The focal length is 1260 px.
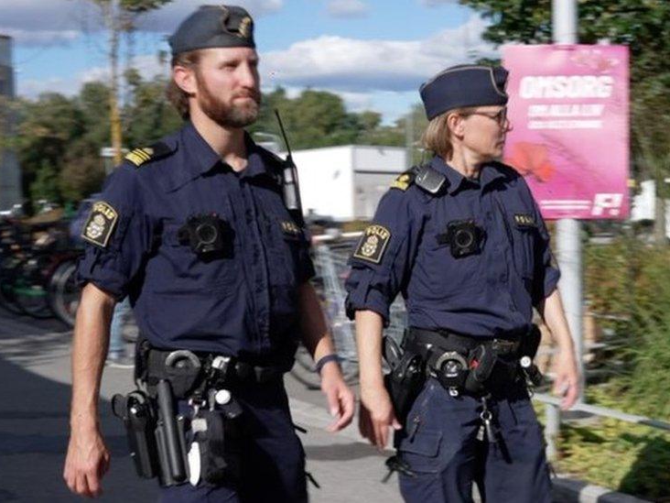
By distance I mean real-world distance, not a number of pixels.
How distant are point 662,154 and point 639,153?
0.28m

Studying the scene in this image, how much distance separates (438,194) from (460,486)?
96 centimetres

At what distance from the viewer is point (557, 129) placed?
7.20 m

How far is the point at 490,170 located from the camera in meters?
4.30

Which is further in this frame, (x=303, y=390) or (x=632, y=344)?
(x=303, y=390)

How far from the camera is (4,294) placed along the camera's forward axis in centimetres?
1548

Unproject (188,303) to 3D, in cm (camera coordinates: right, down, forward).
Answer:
(-40, 14, 342)

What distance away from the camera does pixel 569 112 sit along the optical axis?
23.6ft

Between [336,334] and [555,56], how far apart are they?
11.0ft

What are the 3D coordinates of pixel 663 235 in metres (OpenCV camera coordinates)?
(1.88, -0.09, 7.22)

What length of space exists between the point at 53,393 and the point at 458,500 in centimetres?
656

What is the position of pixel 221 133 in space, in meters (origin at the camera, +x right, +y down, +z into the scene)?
(-0.32, -0.33, 3.54)

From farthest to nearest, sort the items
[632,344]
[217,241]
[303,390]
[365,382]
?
[303,390]
[632,344]
[365,382]
[217,241]

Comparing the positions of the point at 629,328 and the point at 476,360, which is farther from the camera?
the point at 629,328

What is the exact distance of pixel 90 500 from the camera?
21.8 feet

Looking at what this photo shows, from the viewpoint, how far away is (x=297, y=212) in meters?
3.75

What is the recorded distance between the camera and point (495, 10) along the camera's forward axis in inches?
391

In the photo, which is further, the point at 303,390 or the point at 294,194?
the point at 303,390

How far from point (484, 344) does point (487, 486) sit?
462 mm

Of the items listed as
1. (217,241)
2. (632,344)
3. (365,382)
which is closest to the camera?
(217,241)

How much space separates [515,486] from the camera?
403 centimetres

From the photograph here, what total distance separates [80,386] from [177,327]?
300 millimetres

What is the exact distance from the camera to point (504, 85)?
169 inches
